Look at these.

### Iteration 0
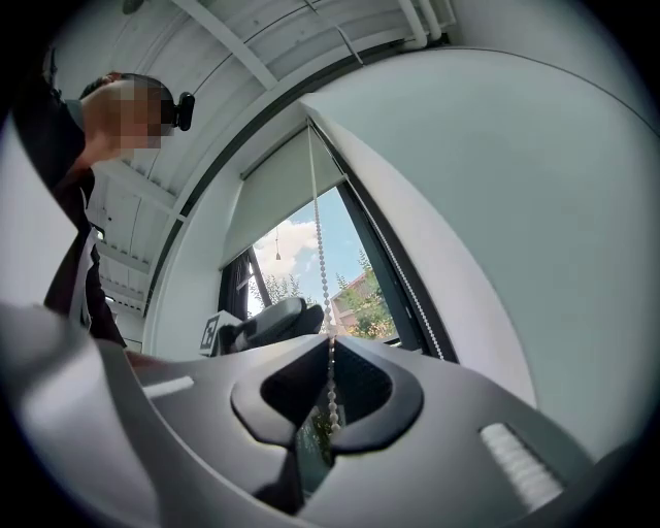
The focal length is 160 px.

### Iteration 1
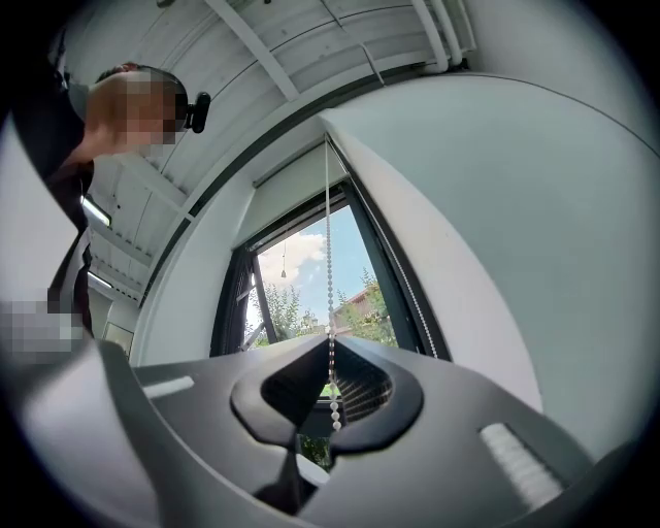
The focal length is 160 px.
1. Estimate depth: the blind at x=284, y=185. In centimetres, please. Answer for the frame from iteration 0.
70.1 cm.
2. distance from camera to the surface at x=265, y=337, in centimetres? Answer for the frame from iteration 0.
16.3 cm.
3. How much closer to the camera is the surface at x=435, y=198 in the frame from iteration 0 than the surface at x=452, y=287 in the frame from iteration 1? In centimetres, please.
3.9 cm.
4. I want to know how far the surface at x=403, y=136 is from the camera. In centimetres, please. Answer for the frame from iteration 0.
11.3 cm.
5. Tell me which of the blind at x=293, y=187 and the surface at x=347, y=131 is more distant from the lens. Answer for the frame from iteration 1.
The blind at x=293, y=187.
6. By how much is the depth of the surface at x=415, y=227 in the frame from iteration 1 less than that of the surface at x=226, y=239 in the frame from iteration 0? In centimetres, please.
61.4 cm.
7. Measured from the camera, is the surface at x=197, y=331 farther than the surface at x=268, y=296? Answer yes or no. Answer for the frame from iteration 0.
No.
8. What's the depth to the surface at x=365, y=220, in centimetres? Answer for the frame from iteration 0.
42.6 cm.
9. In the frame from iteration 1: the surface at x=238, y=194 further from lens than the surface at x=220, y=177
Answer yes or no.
No.
